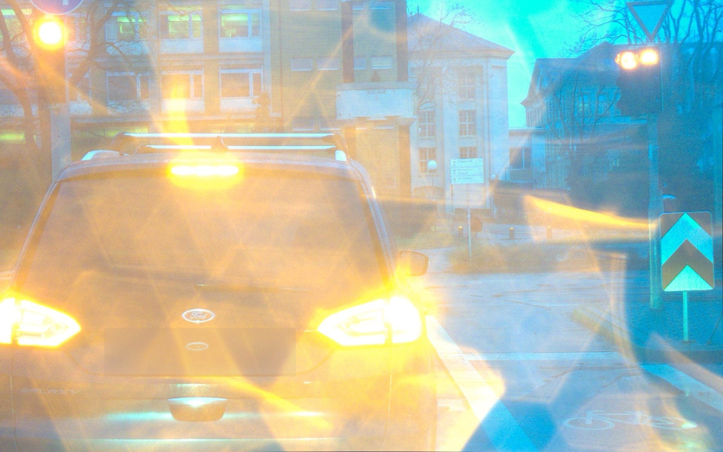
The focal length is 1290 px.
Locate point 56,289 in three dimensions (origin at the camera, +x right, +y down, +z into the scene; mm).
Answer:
(-1110, 250, 4737)

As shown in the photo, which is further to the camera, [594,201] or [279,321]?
[594,201]

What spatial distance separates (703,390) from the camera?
10406 mm

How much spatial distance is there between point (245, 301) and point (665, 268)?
8431 mm

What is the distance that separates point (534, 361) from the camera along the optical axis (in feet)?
41.2

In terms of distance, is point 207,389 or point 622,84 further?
point 622,84

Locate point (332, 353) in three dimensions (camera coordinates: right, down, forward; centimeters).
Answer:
(-10, 48, 475)

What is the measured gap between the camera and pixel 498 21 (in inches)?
621

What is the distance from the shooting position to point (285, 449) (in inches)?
184

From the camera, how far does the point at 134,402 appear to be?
4.69 meters

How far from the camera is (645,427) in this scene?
1235 cm

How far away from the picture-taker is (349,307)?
473cm

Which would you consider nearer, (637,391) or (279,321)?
(279,321)

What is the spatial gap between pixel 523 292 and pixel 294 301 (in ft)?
26.8

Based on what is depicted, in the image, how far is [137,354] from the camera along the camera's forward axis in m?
4.72

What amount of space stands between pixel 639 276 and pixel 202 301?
845 centimetres

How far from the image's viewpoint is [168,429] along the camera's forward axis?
4.64m

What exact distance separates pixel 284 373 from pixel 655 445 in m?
8.35

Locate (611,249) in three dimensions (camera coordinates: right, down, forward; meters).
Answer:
(2.46, 0.28, 12.57)

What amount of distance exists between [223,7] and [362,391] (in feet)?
28.2

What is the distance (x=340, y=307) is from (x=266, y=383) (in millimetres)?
386
